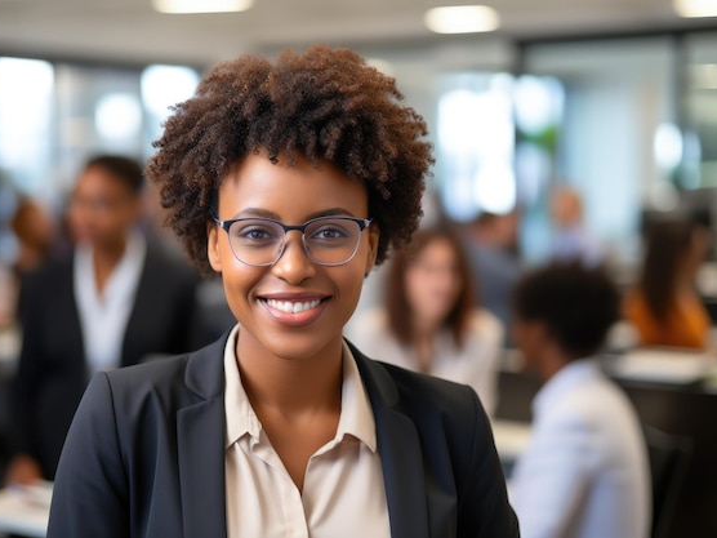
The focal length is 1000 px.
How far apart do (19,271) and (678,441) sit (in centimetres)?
435

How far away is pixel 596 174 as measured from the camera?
994cm

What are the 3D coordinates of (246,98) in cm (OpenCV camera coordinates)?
(-14, -21, 125)

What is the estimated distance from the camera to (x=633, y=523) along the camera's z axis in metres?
2.32

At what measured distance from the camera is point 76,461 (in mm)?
1191

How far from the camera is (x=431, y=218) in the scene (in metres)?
7.35

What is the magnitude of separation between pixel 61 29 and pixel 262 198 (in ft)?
30.3

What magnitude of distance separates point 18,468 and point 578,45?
8127 mm

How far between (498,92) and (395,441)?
936cm

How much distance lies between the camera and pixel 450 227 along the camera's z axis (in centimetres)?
411

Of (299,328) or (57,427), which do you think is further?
(57,427)

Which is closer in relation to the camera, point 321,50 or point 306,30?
point 321,50

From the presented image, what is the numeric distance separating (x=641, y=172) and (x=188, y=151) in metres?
8.82

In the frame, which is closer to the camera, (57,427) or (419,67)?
(57,427)

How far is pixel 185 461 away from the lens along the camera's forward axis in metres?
1.20

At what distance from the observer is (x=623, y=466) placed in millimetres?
2318

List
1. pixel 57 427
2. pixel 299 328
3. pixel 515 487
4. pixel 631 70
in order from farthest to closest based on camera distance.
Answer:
pixel 631 70
pixel 57 427
pixel 515 487
pixel 299 328

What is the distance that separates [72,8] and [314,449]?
26.7 feet

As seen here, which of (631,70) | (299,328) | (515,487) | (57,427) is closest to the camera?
(299,328)

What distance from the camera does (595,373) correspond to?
2539mm

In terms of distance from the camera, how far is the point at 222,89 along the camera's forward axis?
4.20ft

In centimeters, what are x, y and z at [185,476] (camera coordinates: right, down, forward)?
(-21, 25, 119)

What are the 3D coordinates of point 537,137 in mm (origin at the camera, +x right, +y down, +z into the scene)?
(1804, -1329, 10177)
